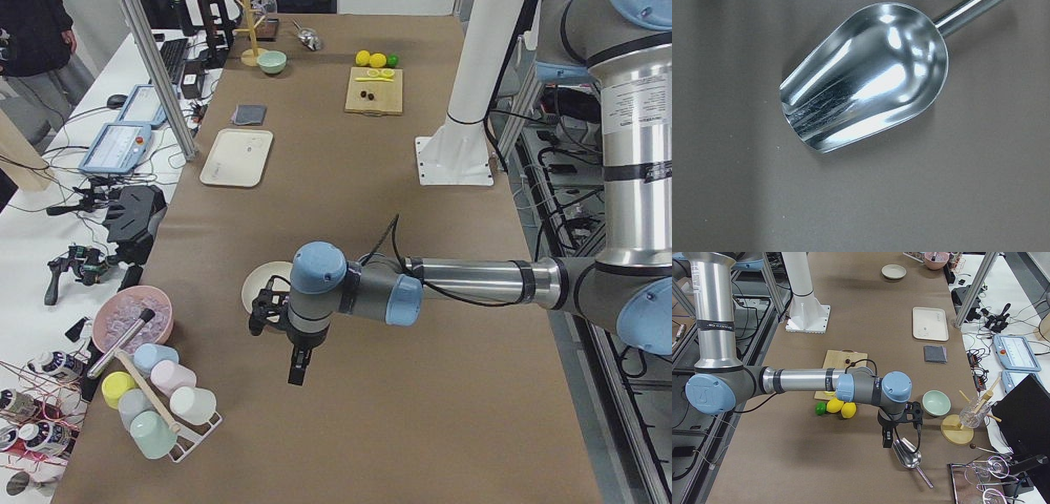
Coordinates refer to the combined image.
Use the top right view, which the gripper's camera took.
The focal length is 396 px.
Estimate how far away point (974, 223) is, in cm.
36.2
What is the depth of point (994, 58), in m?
0.360
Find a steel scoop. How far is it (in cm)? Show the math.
Pixel: (868, 75)
Edges: (880, 3), (945, 77)
Size in pixels = √((945 − 880)² + (77 − 3)²) = 98 px
Actual size ≈ 8.0 cm
Depth = focal length × actual size ÷ size in pixels = 396 × 8.0 ÷ 98 = 32.3 cm
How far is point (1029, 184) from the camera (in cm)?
36.2
